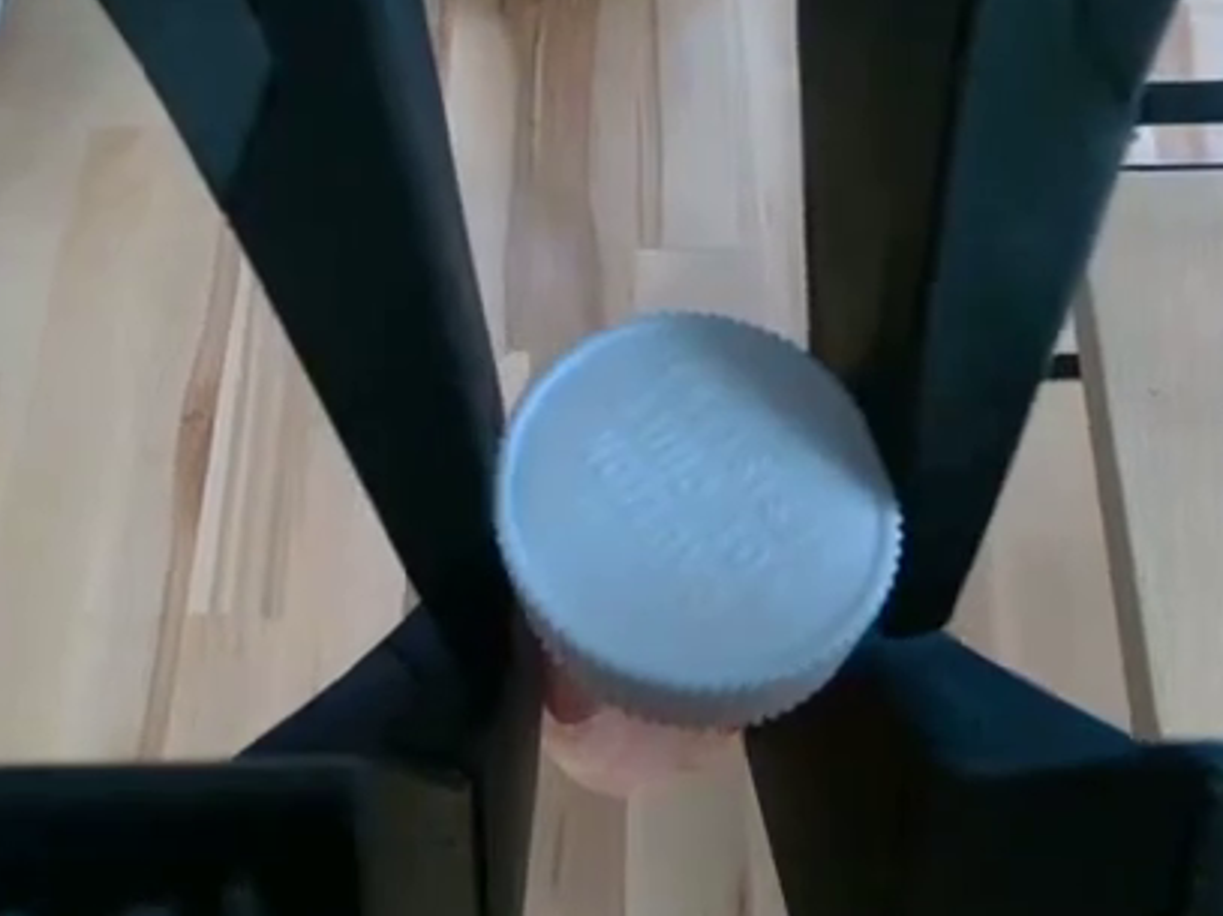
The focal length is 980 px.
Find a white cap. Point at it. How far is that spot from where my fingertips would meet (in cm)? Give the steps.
Where the fingertips would meet: pixel (645, 556), depth ≈ 10.9 cm
White cap: pixel (698, 524), depth ≈ 6.4 cm
Ahead = object depth - fingertip depth = 6.4 - 10.9 = -4.5 cm
Right of the fingertips ≈ -0.1 cm
Down from the fingertips ≈ -1.0 cm
Total distance = √(ahead² + right² + down²) = √((-4.5)² + (-0.1)² + (-1.0)²) = 4.6 cm
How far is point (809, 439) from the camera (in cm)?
6.7
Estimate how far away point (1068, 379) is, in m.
0.389
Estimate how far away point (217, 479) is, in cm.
40.2
